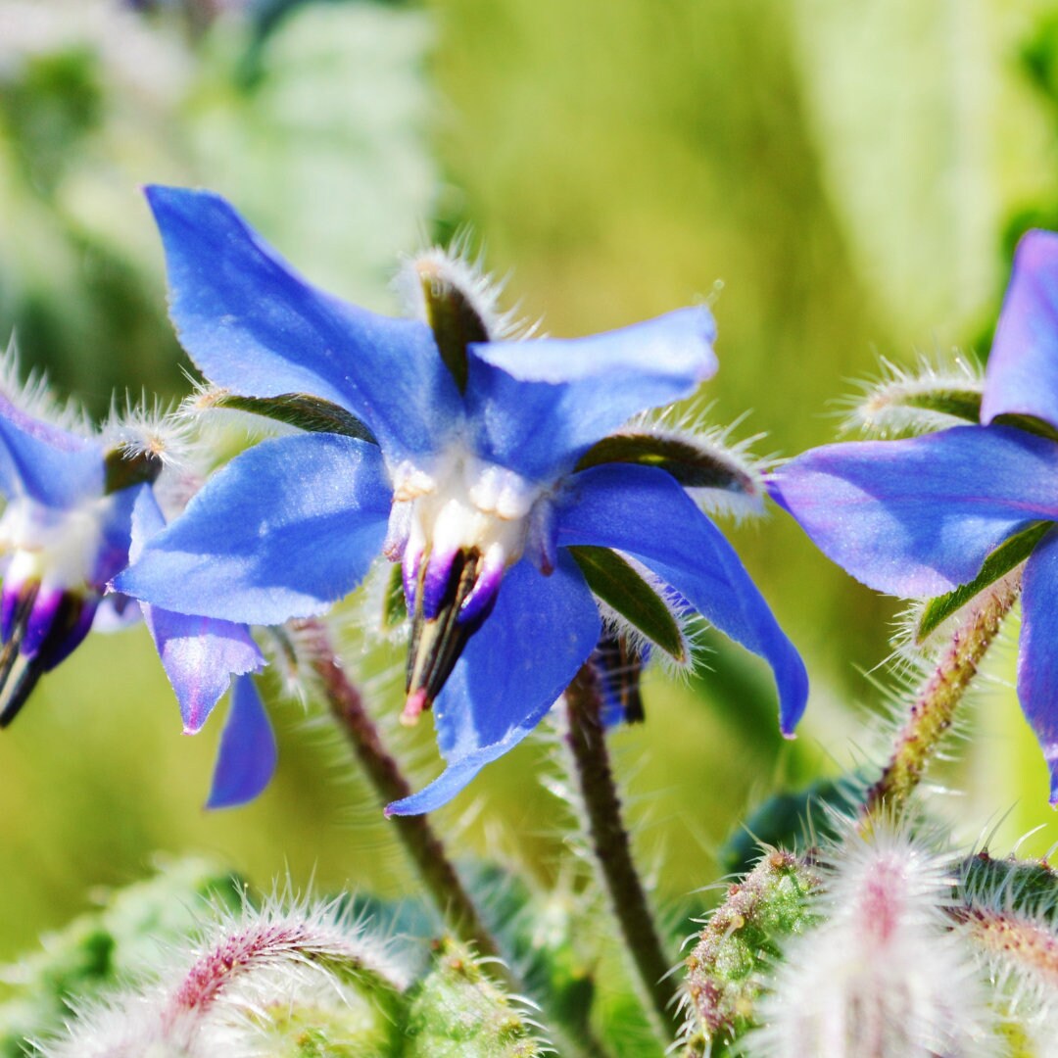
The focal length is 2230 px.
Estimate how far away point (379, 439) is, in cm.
7.9
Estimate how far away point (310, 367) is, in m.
0.077
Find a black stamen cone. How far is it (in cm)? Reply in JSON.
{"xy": [440, 633], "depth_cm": 7.5}
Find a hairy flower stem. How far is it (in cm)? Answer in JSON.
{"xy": [616, 845], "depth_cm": 9.0}
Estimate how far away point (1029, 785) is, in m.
0.115
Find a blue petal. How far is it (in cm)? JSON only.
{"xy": [295, 329], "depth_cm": 7.6}
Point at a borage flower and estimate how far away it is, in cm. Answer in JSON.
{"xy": [445, 484], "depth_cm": 7.8}
